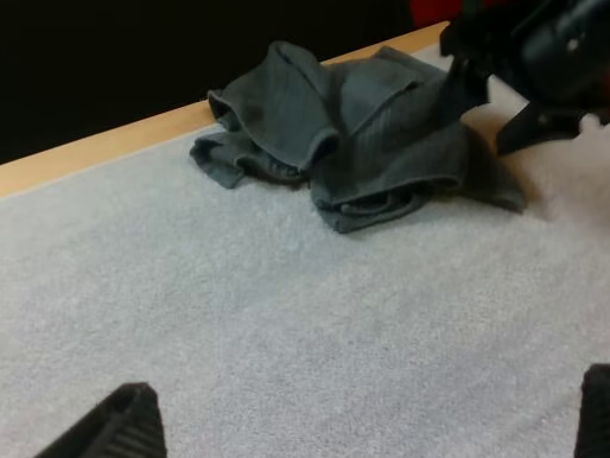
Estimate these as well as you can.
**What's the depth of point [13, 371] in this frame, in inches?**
19.9

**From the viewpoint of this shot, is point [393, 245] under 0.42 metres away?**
nope

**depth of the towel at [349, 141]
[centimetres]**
65.5

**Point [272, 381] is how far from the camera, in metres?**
0.491

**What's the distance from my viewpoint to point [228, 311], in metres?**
0.541

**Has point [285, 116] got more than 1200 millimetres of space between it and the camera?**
nope

